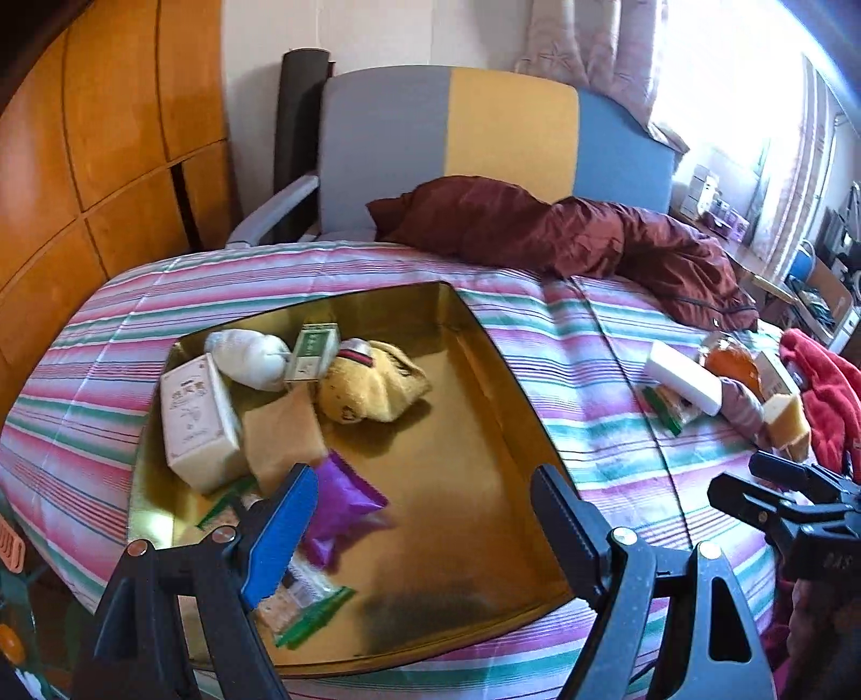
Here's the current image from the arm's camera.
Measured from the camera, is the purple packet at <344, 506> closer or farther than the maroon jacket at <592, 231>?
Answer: closer
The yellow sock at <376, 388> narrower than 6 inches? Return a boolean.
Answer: true
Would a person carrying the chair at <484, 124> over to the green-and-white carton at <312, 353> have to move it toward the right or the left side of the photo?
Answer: left
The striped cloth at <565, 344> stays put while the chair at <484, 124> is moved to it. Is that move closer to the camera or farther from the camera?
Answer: closer
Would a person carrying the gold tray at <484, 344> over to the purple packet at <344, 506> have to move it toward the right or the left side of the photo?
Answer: left
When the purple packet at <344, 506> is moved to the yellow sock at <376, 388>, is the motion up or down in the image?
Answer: up
